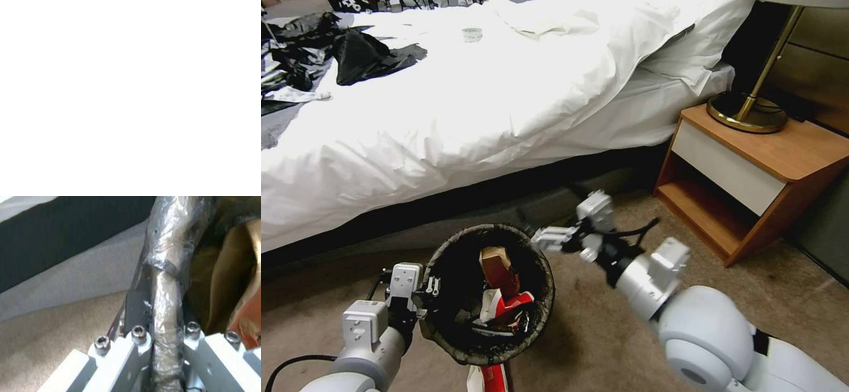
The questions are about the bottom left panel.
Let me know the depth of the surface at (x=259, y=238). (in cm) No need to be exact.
14 centimetres

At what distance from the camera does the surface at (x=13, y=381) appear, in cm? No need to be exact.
49 centimetres

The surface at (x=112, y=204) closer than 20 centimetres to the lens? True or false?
false

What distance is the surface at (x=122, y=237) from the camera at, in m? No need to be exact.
0.46 metres

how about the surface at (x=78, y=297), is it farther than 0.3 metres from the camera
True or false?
true

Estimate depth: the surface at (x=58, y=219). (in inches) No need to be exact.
15 inches

